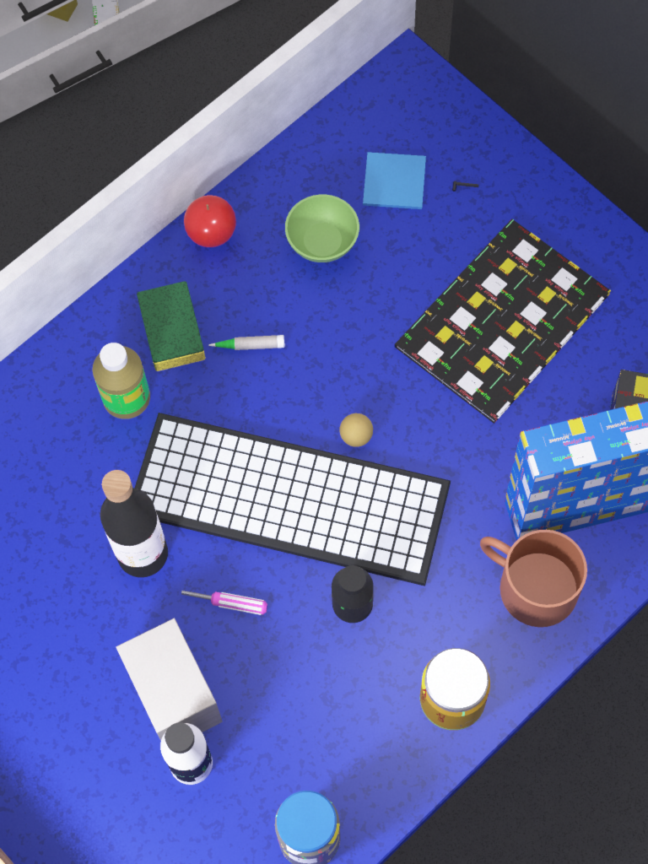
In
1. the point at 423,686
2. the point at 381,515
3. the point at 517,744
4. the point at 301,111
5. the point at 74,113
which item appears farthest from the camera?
the point at 74,113

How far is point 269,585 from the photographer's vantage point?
6.458 feet

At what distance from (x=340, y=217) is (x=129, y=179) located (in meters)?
0.279

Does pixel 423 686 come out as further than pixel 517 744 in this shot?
No

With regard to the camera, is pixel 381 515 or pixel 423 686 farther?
pixel 381 515

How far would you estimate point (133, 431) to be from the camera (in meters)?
2.045

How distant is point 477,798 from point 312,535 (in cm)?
75.6

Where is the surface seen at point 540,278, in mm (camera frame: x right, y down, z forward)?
(266, -190, 2101)

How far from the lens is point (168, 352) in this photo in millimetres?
2049

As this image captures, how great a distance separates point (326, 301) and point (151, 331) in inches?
8.63

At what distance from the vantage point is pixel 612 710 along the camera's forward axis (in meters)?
2.597

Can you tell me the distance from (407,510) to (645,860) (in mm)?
844

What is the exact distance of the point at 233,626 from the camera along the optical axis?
1.951m

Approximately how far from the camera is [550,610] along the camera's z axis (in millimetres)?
1881

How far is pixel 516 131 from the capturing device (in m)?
2.193

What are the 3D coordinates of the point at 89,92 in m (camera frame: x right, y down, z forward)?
(-0.416, -0.604, 3.034)

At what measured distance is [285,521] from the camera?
1.980 m
